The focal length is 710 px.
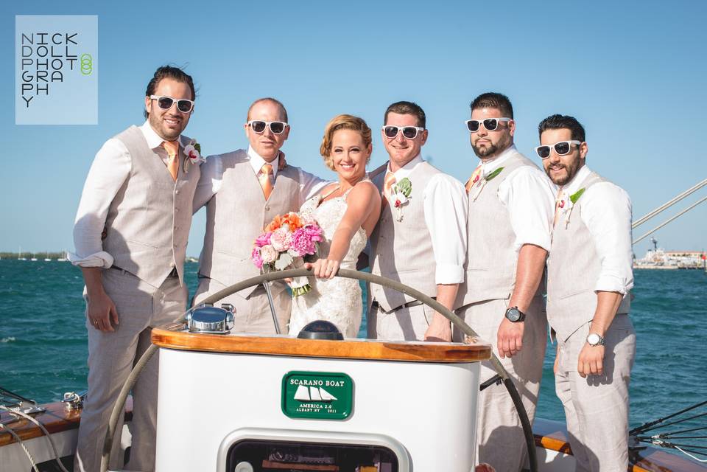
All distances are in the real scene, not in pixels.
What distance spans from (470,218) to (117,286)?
181cm

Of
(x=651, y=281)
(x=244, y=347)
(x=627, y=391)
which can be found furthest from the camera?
(x=651, y=281)

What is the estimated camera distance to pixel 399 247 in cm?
370

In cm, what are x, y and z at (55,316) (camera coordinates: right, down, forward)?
(-969, 262, 2320)

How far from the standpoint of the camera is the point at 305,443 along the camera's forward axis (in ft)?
7.50

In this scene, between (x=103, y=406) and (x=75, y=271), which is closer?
(x=103, y=406)

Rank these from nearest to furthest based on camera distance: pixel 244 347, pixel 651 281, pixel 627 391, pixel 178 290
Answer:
pixel 244 347 < pixel 627 391 < pixel 178 290 < pixel 651 281

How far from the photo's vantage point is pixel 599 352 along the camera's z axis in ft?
10.00

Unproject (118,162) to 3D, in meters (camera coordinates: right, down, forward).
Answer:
(-1.17, -0.37, 3.56)

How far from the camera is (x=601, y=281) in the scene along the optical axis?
3057mm

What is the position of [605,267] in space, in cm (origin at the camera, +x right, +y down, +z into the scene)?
(109, 14, 309)

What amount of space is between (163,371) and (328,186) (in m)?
1.86

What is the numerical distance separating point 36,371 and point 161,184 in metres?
11.7

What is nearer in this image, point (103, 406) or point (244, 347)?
point (244, 347)

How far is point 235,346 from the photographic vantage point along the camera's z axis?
226 centimetres

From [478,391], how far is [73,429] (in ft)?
7.51

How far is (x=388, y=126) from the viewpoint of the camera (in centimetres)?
382

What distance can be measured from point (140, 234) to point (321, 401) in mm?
1740

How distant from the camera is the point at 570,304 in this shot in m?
3.26

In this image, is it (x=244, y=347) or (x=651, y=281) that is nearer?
(x=244, y=347)

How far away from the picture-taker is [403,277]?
12.1ft

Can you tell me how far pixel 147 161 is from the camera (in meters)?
3.62

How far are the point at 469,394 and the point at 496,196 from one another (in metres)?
1.49
